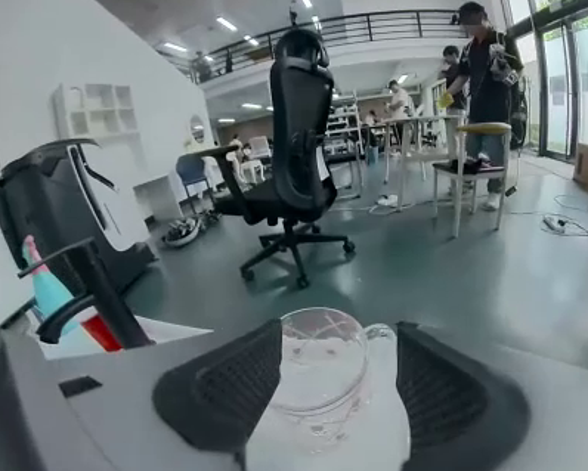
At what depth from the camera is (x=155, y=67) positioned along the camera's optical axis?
2685mm

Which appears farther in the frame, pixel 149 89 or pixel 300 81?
pixel 149 89

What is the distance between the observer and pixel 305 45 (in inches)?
29.16

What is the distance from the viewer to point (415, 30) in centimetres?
361.8

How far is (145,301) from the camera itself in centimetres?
125.8

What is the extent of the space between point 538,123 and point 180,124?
6.675m

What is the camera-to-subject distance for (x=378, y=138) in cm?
444.1

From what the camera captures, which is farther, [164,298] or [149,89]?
[149,89]

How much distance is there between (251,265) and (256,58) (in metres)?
6.462

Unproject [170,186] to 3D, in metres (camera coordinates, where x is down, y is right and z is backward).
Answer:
(-0.599, -1.626, -2.771)

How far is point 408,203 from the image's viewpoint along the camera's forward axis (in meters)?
1.859

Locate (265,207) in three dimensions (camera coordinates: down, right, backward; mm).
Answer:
(-127, -134, -1024)

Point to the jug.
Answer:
[315, 368]

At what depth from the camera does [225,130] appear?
6.762 m

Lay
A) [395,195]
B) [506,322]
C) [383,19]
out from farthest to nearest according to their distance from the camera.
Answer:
[383,19] > [395,195] > [506,322]

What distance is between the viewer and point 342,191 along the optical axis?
2578 millimetres

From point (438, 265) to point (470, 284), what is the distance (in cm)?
21.1

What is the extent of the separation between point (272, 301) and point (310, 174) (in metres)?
0.634
